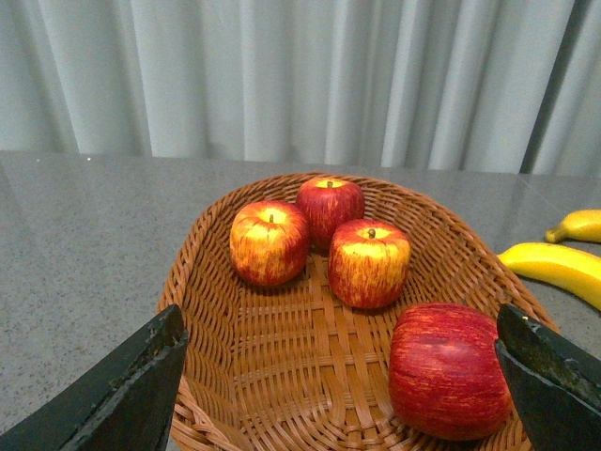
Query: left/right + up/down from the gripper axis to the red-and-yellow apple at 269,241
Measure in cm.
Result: 3.2 cm to the left and 8.4 cm down
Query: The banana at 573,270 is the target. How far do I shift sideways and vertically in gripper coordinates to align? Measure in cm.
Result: 24.5 cm to the right and 13.4 cm down
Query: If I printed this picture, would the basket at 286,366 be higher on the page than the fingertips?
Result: No
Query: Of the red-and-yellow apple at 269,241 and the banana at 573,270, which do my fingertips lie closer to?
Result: The red-and-yellow apple
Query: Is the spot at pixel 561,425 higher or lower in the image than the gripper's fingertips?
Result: Lower
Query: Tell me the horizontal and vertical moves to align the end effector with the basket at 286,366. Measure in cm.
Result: 1.8 cm to the left and 13.9 cm down
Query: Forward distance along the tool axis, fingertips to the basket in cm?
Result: 9.8 cm
